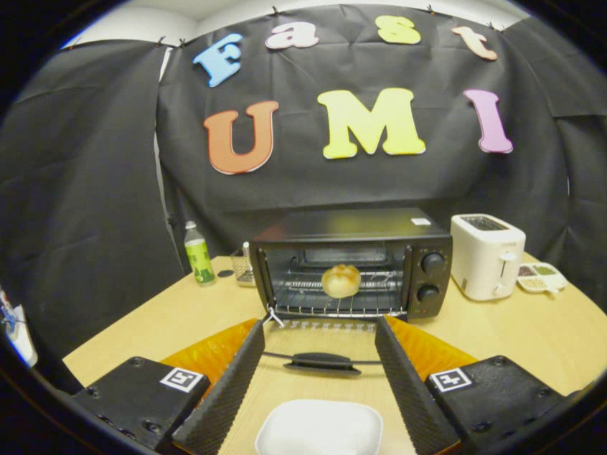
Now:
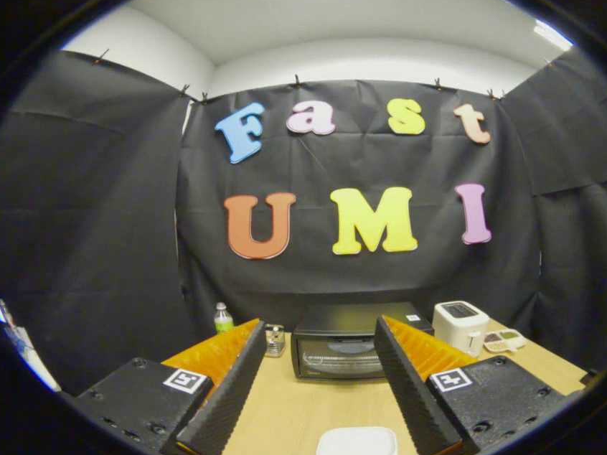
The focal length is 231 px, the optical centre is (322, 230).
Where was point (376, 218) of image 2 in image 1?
[373, 118]
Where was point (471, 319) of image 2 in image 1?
[501, 234]
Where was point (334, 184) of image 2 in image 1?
[321, 88]
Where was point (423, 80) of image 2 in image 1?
[414, 5]
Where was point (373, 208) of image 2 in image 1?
[368, 108]
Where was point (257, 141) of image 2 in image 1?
[236, 63]
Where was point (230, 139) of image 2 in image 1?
[208, 67]
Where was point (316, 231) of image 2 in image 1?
[304, 135]
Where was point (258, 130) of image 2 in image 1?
[237, 54]
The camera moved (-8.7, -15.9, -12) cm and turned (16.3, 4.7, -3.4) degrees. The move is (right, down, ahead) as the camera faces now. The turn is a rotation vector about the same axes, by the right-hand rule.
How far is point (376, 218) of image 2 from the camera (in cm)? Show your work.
In image 1: (373, 118)
Lens distortion: too large to triangulate
Depth ≈ 92.3 cm
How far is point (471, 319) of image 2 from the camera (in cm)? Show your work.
In image 1: (501, 234)
Lens distortion: too large to triangulate
Depth ≈ 49.5 cm
